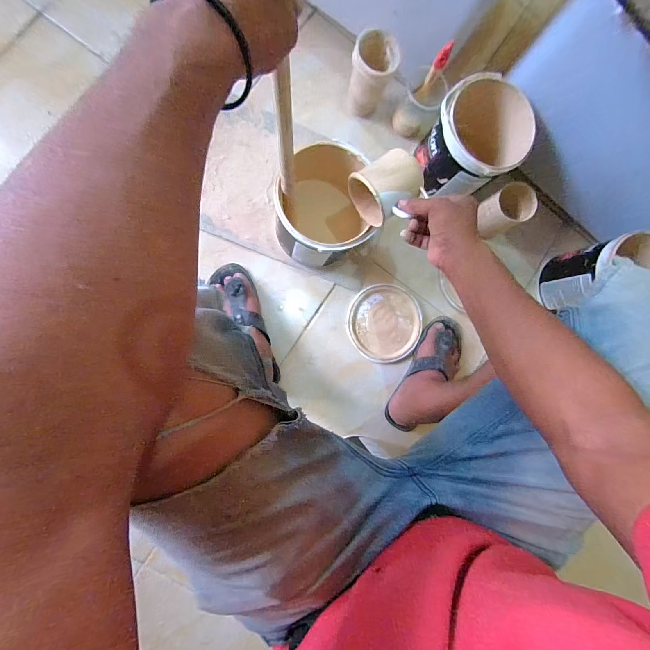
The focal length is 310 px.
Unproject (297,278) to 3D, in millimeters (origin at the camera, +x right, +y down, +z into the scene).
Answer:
(-61, -103, 702)

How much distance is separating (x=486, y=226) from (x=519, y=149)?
0.495 feet

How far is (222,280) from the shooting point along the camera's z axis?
0.661 meters

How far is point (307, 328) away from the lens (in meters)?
0.705

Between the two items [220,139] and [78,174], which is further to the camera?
[220,139]

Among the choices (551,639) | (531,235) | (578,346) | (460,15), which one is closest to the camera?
(551,639)

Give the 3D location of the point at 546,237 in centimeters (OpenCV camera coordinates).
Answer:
(56.2, -22.3, 80.0)

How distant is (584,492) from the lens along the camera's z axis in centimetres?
28.5

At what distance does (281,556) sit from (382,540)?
13.5 centimetres

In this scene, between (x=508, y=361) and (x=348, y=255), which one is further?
(x=348, y=255)

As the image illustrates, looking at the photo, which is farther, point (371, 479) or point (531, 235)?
point (531, 235)

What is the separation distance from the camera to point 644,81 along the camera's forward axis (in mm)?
571

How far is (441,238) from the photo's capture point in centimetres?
41.4

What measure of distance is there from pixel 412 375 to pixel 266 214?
462mm

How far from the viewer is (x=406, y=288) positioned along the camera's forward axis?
0.748 m

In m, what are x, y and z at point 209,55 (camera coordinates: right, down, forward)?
(-0.065, -0.152, 0.178)

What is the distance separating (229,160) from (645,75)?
2.633 ft

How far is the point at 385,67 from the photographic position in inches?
25.14

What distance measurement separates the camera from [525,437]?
37.8 cm

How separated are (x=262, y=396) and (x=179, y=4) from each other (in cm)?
24.2

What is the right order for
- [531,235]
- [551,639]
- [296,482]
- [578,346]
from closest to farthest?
1. [551,639]
2. [296,482]
3. [578,346]
4. [531,235]

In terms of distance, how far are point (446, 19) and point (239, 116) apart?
45.5cm

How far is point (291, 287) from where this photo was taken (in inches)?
27.58
